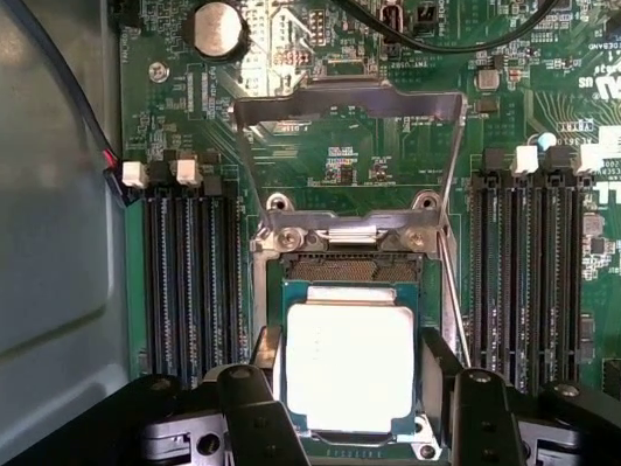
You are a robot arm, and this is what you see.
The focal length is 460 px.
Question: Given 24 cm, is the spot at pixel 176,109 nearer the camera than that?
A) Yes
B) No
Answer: A

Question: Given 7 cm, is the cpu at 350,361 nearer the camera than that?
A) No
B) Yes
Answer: A

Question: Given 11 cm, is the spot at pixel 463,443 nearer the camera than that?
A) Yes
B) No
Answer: A

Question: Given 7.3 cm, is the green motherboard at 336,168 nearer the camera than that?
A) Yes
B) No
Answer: B

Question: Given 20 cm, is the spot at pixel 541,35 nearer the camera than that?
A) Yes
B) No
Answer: A

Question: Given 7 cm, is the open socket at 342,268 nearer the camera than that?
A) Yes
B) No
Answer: B

